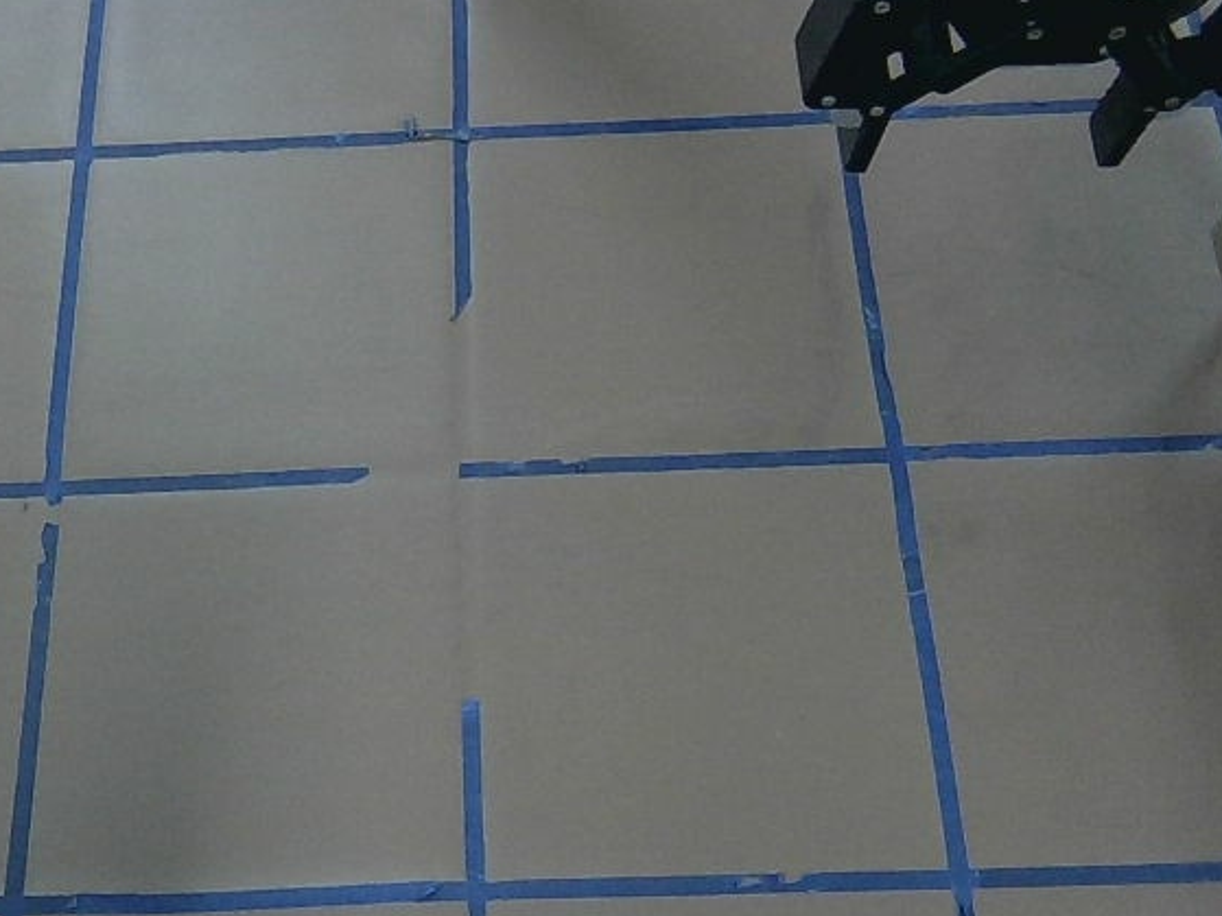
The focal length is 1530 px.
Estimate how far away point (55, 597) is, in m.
0.864
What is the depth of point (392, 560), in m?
0.863
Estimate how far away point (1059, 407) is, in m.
0.878
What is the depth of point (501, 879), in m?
0.788
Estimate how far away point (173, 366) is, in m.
0.925
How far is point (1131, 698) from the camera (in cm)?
80.6
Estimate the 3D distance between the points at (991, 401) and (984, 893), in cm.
28.2
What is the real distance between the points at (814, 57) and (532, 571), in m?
0.398
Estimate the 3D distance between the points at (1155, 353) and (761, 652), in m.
0.304
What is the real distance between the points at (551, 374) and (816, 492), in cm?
16.8
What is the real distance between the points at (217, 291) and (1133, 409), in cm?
54.4
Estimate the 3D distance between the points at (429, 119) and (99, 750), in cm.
45.2
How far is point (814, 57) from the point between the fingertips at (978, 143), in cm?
8.8
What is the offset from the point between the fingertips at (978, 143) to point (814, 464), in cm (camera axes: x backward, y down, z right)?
-30.9, 11.2, 1.7
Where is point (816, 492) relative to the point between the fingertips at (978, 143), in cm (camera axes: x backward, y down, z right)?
-30.4, 12.8, 1.7
